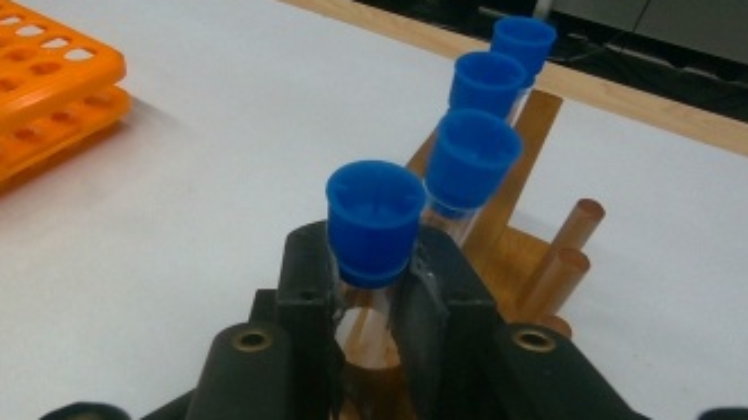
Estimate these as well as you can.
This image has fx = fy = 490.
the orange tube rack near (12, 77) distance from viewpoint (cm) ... 24.8
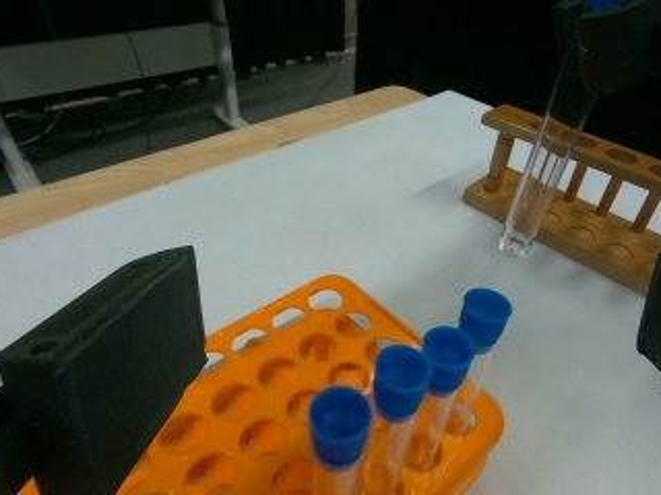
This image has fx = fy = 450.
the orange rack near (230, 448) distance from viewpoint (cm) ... 17.5
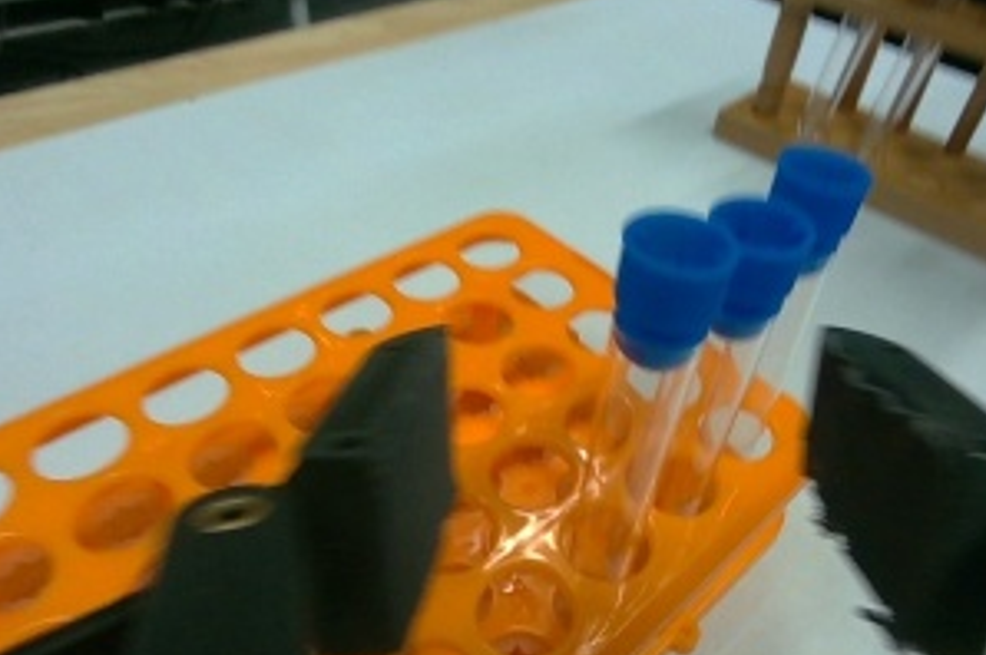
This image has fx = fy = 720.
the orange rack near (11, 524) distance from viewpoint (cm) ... 13.6
